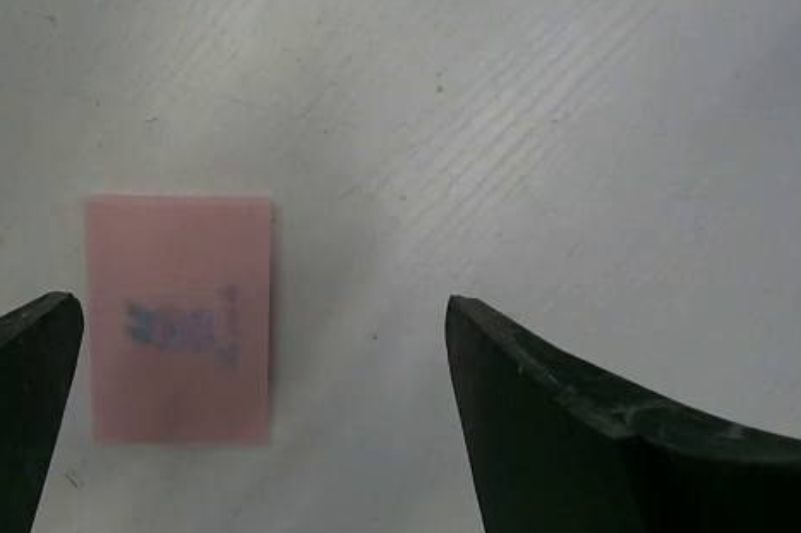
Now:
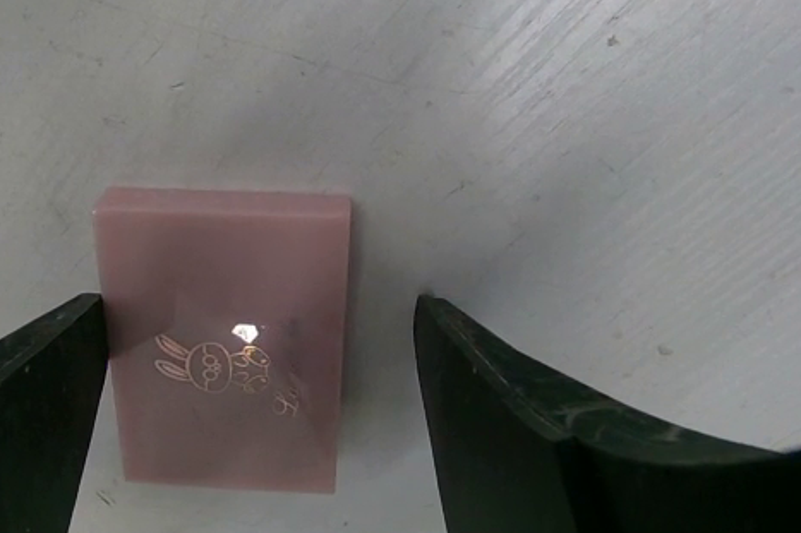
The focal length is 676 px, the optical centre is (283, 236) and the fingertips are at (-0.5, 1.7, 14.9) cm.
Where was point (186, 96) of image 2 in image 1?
[157, 128]
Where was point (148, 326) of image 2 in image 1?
[121, 302]
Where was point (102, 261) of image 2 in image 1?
[88, 252]
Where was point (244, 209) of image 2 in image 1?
[197, 205]
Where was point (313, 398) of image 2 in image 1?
[247, 354]
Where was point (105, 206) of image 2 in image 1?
[93, 209]
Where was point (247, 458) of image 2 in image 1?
[198, 413]
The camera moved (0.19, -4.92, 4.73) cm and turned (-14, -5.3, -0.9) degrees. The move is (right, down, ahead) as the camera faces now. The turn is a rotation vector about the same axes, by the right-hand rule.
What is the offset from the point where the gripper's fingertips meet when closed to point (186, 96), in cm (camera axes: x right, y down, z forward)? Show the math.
In image 1: (157, 128)
Lens distortion: small
With the camera's turn undone = (157, 128) rotated by (14, 5.3, 0.9) degrees = (217, -51)
Parallax in y = -51 - 96 = -147 px
Pixels from centre = -51 - 236 = -287 px
Depth = (focal length × move down - pixels from centre × move ahead) / parallax = (676 × (-4.92) - (-287) × 4.73) / (-147) = (-3325.92 - (-1357.51)) / (-147) = -1968.41 / (-147) = 13.4 cm
Right of the camera = (x - centre x) × depth / focal length = (186 - 283) × 13.4 / 676 = -1.9 cm
Down from the camera = (y - centre y) × depth / focal length = (96 - 236) × 13.4 / 676 = -2.8 cm
Offset = (right, down, depth) - fingertips = (-1.9, -2.8, 13.4) - (-0.5, 1.7, 14.9) = (-1.4, -4.5, -1.5) cm
Between the fingers? no
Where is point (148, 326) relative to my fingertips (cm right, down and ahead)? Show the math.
In image 1: (121, 302)
Lens distortion: small
With the camera's turn undone = (121, 302) rotated by (14, 5.3, 0.9) degrees = (186, 134)
Parallax in y = 134 - 326 = -192 px
Pixels from centre = 134 - 236 = -102 px
Depth = (focal length × move down - pixels from centre × move ahead) / parallax = (676 × (-4.92) - (-102) × 4.73) / (-192) = (-3325.92 - (-482.46)) / (-192) = -2843.46 / (-192) = 14.8 cm
Right of the camera = (x - centre x) × depth / focal length = (148 - 283) × 14.8 / 676 = -3.0 cm
Down from the camera = (y - centre y) × depth / focal length = (326 - 236) × 14.8 / 676 = 2.0 cm
Offset = (right, down, depth) - fingertips = (-3.0, 2.0, 14.8) - (-0.5, 1.7, 14.9) = (-2.5, 0.3, -0.1) cm
Between the fingers? maybe
